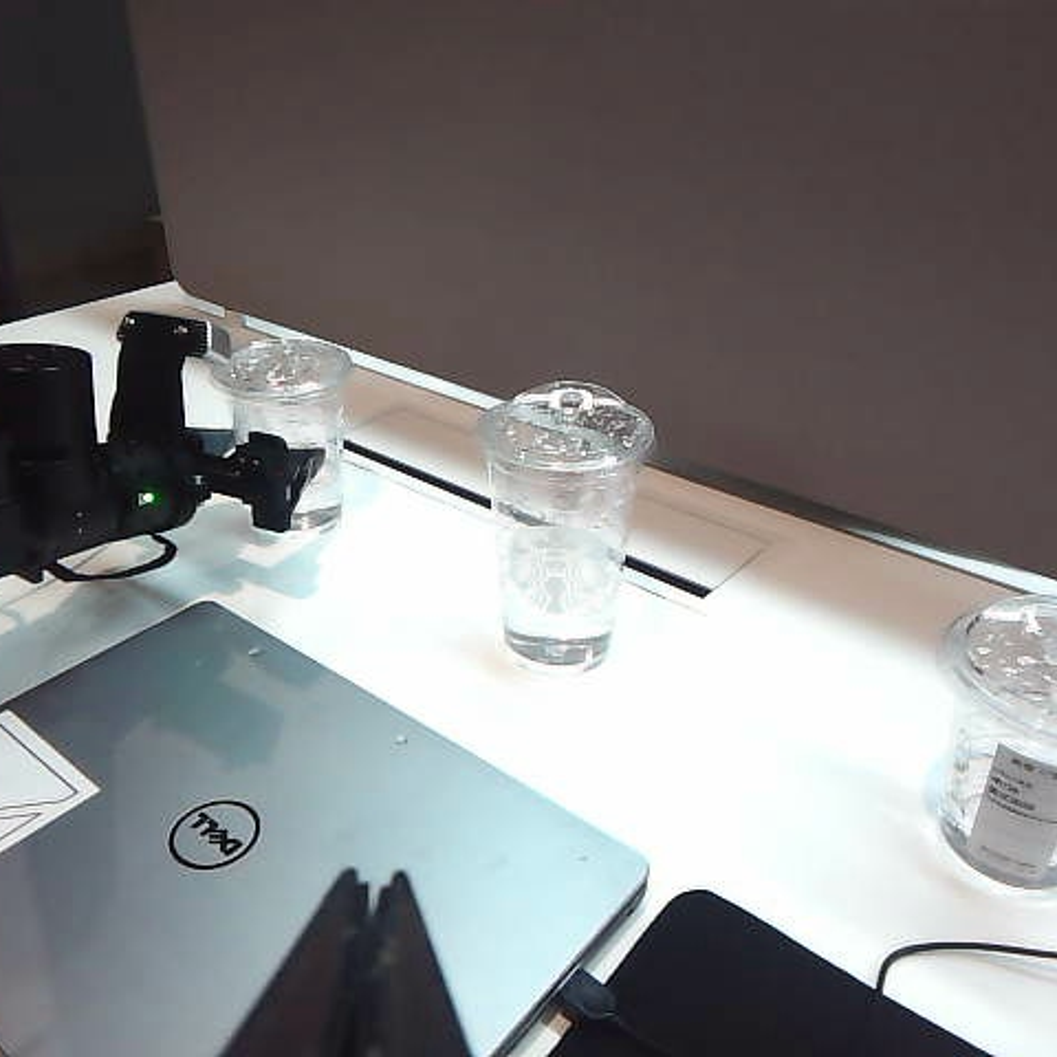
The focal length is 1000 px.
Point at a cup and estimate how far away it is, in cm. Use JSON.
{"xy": [564, 445], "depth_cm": 51.7}
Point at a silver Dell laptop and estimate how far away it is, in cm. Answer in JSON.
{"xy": [104, 859], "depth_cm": 44.3}
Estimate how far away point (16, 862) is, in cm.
44.3
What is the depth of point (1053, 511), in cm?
60.7
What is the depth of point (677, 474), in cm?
80.0
